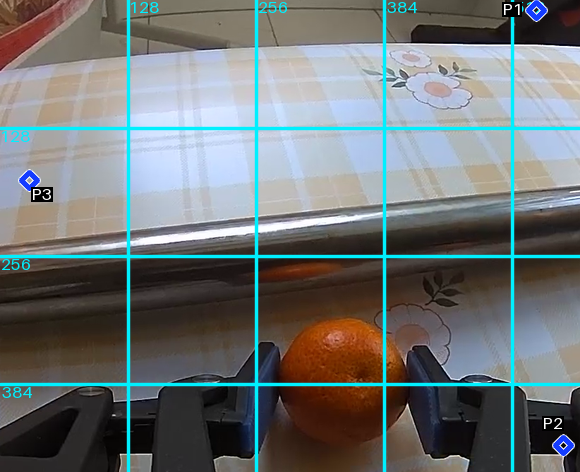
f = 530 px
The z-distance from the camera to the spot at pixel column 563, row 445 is 87 mm.
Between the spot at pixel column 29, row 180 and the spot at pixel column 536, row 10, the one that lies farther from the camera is the spot at pixel column 536, row 10.
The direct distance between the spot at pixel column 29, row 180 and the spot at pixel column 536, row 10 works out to 1168 mm.
